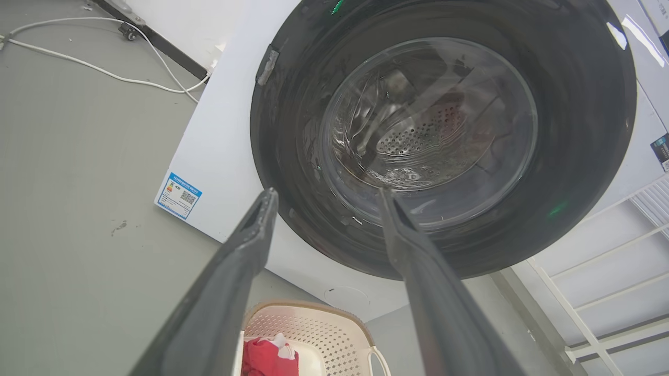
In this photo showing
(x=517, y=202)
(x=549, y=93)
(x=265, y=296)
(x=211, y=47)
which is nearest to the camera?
(x=549, y=93)

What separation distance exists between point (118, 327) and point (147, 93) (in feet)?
2.35

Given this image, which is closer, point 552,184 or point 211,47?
point 552,184

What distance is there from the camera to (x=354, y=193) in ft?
1.55

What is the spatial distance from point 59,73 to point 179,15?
1.518 feet

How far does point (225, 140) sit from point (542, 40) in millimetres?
458

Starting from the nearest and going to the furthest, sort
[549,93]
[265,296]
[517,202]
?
[549,93] → [517,202] → [265,296]

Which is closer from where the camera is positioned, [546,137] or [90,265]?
[546,137]

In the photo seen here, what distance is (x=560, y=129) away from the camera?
314mm

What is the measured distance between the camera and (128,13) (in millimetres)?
940

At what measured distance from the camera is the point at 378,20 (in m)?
0.28

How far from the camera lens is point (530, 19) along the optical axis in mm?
256

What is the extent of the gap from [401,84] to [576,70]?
0.658 feet

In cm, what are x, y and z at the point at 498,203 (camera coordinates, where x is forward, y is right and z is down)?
(39.8, 25.8, 3.9)

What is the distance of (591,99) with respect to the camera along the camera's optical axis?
27.9 cm

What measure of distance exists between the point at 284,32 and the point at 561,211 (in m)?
0.44

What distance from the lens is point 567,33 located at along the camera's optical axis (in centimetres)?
25.0

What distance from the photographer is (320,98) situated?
14.19 inches

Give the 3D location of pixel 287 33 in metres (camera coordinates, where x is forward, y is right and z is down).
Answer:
(0.295, -0.054, -0.168)

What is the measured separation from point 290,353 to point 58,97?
839 mm

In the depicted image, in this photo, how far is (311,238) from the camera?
478mm

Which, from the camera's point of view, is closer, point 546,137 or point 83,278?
point 546,137

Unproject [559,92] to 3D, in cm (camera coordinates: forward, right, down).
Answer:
(29.2, 26.6, -10.2)
